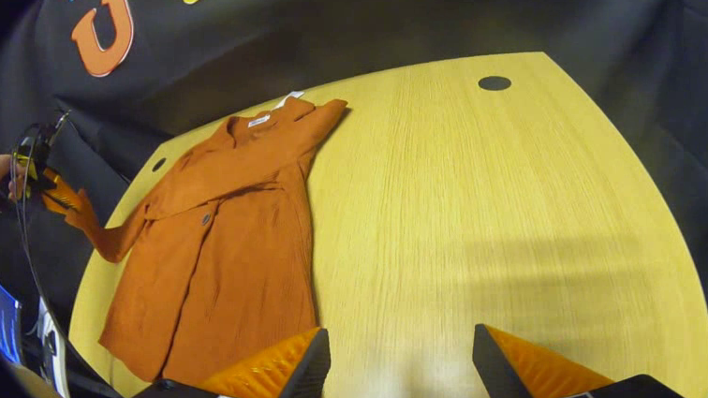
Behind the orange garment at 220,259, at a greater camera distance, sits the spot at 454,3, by 8 cm.
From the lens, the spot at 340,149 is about 43 cm away.
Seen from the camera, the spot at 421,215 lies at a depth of 29 cm.
